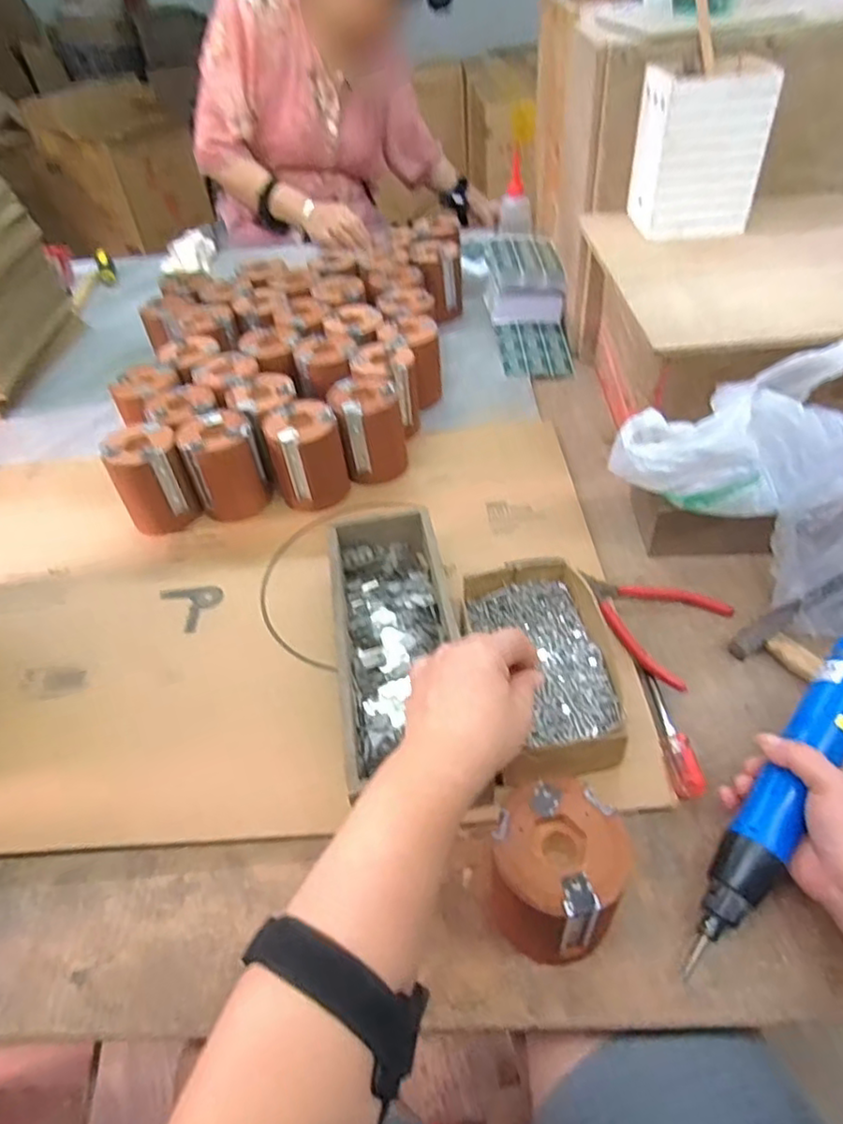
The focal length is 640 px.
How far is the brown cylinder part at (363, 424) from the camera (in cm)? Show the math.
Endpoints: (350, 377), (384, 483)
Physical size ~ 12.9 cm
Size in pixels = sqrt((384 - 350)**2 + (483 - 377)**2) = 111 px
Distance = focal length * physical size / size in pixels = 640 * 12.9 / 111 = 74.4 cm
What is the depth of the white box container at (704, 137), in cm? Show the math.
Endpoints: (720, 57), (720, 237)
Physical size ~ 19.7 cm
Size in pixels = 237 - 57 = 180 px
Distance = focal length * physical size / size in pixels = 640 * 19.7 / 180 = 70.0 cm
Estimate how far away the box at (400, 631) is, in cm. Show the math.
Endpoints: (336, 525), (357, 794)
Physical size ~ 23.4 cm
Size in pixels = sqrt((357 - 336)**2 + (794 - 525)**2) = 270 px
Distance = focal length * physical size / size in pixels = 640 * 23.4 / 270 = 55.5 cm
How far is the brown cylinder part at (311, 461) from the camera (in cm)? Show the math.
Endpoints: (293, 400), (320, 510)
Physical size ~ 12.8 cm
Size in pixels = sqrt((320 - 293)**2 + (510 - 400)**2) = 113 px
Distance = focal length * physical size / size in pixels = 640 * 12.8 / 113 = 72.5 cm
